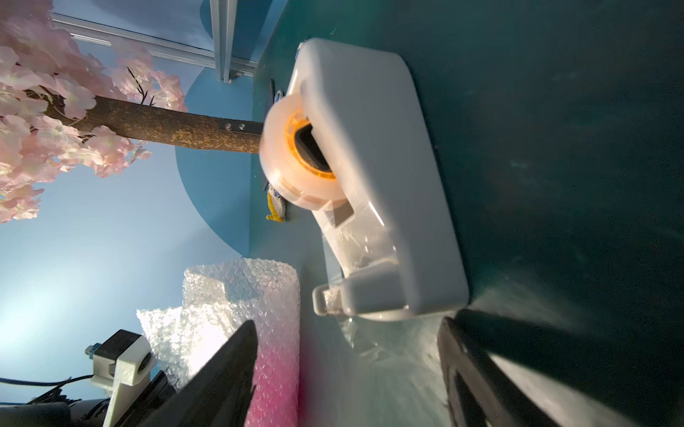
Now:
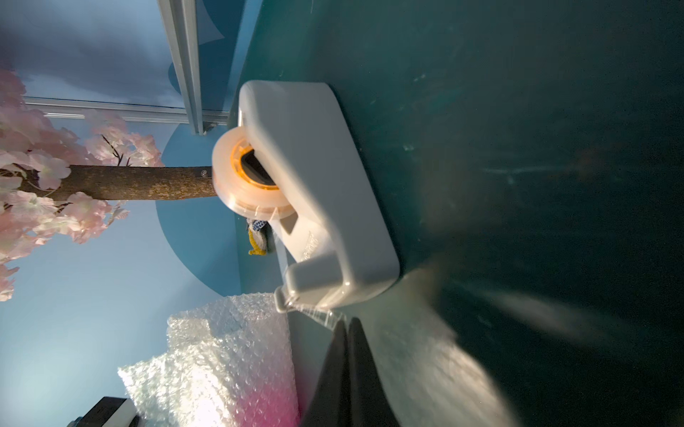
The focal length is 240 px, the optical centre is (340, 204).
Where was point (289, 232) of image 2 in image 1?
[335, 225]
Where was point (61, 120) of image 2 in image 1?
[88, 44]
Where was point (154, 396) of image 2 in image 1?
[168, 341]
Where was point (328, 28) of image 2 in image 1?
out of view
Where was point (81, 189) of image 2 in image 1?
[105, 123]
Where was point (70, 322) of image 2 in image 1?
[88, 247]
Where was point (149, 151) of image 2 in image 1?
[173, 93]
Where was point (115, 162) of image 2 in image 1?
[139, 99]
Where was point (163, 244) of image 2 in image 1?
[179, 189]
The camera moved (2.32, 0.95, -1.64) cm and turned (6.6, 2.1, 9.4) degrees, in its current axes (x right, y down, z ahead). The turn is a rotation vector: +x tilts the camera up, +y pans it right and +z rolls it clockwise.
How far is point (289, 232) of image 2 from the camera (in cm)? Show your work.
Match in image 1: (335, 225)
Lens distortion: small
Without the rotation = (335, 225) rotated by (-6.6, -2.1, -9.4) degrees = (332, 254)
Disparity in x = 332 − 289 = 43 px
Pixels from centre = 332 − 340 = -8 px
Depth = (focal length × move right − pixels from centre × move ahead) ÷ disparity = (240 × 2.32 − (-8) × (-1.64)) ÷ 43 = (556.8 − 13.12) ÷ 43 = 543.68 ÷ 43 = 12.6 cm
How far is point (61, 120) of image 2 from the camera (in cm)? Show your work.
Match in image 1: (88, 44)
Lens distortion: small, but non-square pixels can throw off triangulation
Estimated depth ≈ 55.2 cm
